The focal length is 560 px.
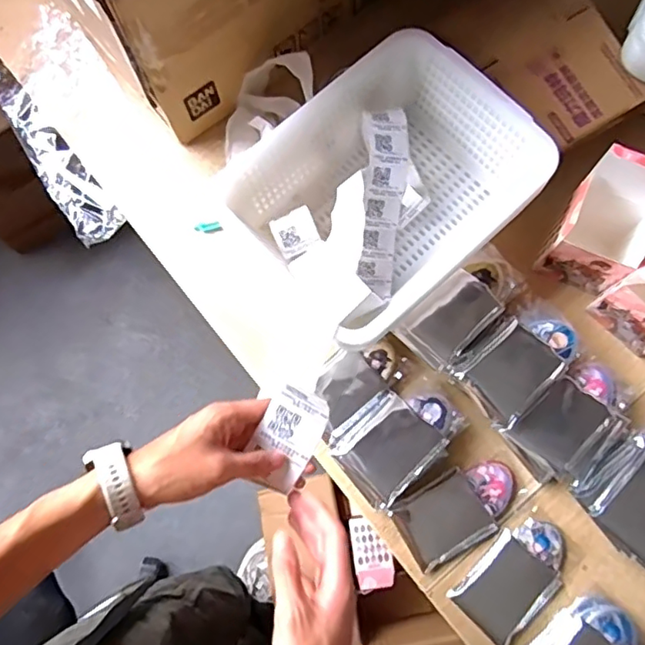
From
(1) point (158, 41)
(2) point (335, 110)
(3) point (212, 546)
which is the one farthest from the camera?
(3) point (212, 546)

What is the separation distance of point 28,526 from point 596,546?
24.87 inches

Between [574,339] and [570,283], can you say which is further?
[570,283]

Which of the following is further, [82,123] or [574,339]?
[82,123]

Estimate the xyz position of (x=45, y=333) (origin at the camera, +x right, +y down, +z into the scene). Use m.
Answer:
(-0.770, 0.031, 1.551)

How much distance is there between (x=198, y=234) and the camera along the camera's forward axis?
784 mm

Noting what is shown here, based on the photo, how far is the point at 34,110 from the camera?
82.7cm

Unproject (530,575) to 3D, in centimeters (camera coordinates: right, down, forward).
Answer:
(25.1, 30.4, 67.3)

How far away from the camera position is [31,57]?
0.830 m

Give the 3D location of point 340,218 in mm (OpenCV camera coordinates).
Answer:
(22, -127, 682)

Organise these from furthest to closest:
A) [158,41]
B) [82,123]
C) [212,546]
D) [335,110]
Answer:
[212,546] → [82,123] → [335,110] → [158,41]

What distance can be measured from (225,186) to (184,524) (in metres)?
1.038

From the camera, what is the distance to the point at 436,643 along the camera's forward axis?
1.181 metres

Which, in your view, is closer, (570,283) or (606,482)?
(606,482)

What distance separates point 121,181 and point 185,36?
0.246 metres

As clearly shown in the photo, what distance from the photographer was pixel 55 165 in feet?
2.661

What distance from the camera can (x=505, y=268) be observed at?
712 millimetres

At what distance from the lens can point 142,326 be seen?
1.542 metres

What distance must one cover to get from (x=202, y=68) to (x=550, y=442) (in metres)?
0.627

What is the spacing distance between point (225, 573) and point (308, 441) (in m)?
0.572

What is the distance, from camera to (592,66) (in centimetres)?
69.8

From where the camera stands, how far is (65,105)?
834 mm

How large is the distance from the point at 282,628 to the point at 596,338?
1.855 feet
